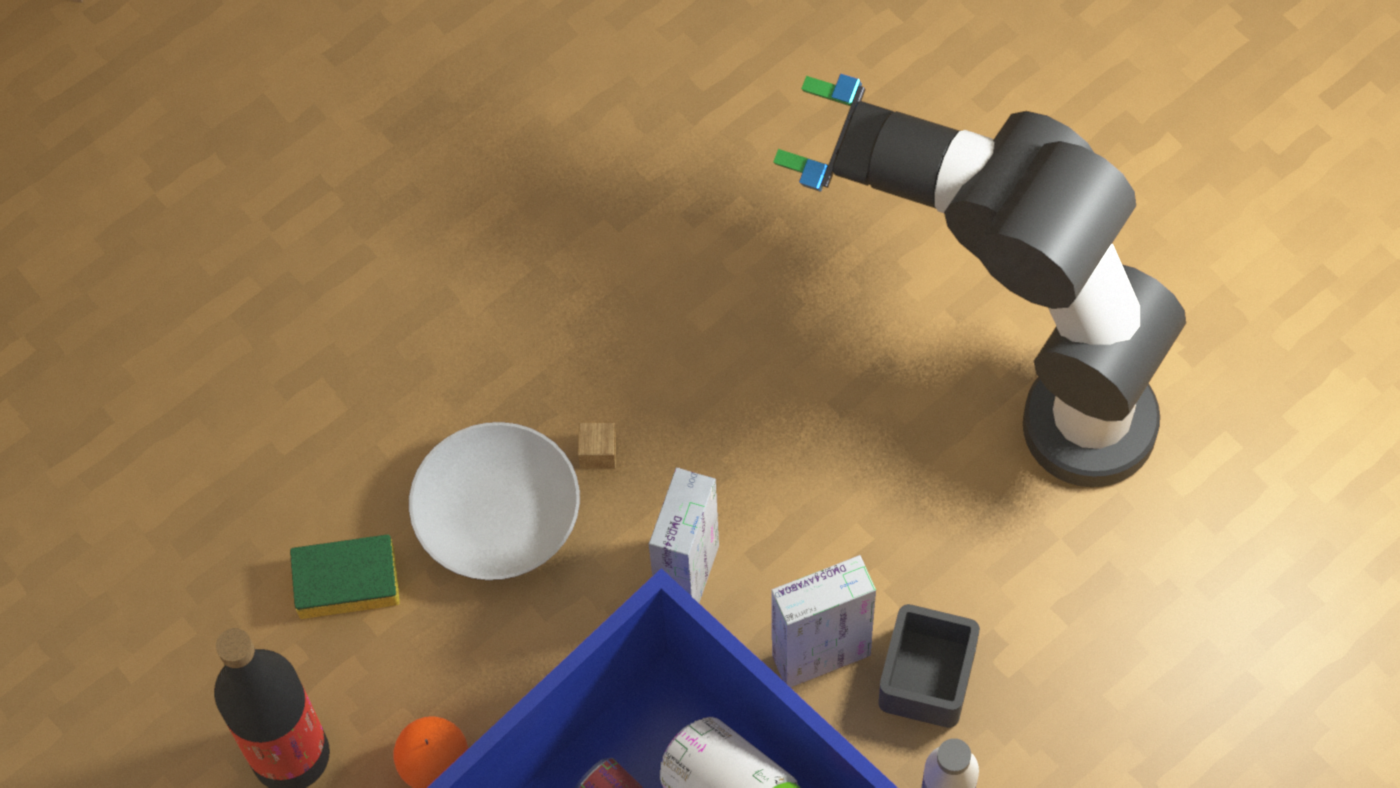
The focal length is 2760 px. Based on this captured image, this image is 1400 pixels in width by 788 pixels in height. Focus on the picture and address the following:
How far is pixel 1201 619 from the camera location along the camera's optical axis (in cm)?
266.0

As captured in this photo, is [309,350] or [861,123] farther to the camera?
[309,350]

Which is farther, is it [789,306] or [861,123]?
[789,306]

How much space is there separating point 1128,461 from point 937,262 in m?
0.300

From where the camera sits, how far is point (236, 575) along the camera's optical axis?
106.52 inches

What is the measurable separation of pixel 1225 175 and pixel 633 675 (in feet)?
2.692

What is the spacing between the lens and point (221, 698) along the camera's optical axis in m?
2.437

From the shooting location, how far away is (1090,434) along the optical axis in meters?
2.674

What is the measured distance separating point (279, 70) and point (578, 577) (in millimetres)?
671

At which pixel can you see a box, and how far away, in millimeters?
[822,621], 2512 millimeters

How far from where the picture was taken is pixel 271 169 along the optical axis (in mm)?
2901

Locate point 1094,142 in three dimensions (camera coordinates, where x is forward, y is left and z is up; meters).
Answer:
(2.888, -0.412, 0.263)

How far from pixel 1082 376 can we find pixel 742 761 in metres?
0.471

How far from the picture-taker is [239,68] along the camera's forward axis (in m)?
2.955

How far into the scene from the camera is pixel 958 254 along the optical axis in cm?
283.6

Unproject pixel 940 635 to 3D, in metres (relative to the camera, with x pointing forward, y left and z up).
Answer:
(2.647, -0.230, -0.231)

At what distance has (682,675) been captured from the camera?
8.682ft

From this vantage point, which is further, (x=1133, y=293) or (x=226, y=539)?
(x=226, y=539)
